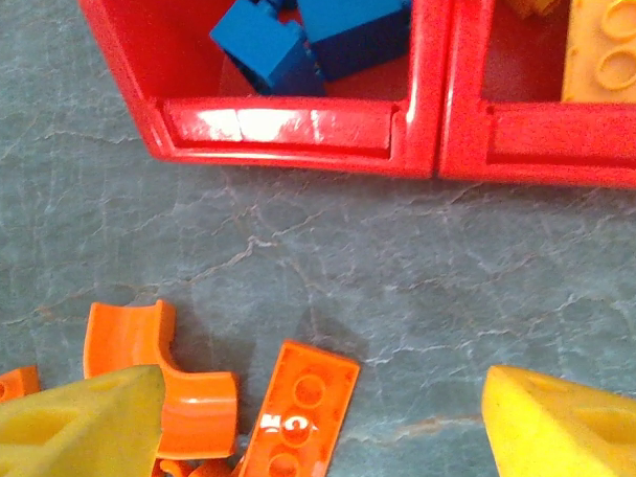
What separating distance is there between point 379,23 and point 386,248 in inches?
3.56

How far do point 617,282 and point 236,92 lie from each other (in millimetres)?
184

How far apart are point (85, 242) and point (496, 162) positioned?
0.664ft

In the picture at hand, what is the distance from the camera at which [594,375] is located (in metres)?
0.151

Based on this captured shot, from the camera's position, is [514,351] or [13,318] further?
[13,318]

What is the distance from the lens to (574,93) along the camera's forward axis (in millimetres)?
141

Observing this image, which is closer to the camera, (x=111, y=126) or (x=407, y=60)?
(x=407, y=60)

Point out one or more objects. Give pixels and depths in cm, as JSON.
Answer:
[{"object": "flat orange plate", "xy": [298, 418], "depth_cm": 16.3}]

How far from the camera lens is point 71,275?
0.710 feet

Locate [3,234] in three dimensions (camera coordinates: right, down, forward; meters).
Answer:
(-0.178, -0.002, 0.232)

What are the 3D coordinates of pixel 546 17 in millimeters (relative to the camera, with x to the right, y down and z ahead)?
(97, -93, 168)

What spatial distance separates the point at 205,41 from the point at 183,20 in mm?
16

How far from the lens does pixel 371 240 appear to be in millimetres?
179

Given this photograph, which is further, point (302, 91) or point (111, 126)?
point (111, 126)

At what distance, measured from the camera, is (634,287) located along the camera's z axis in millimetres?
151

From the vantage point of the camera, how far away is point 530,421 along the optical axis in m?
0.074

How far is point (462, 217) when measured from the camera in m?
0.170

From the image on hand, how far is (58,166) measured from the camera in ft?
0.749
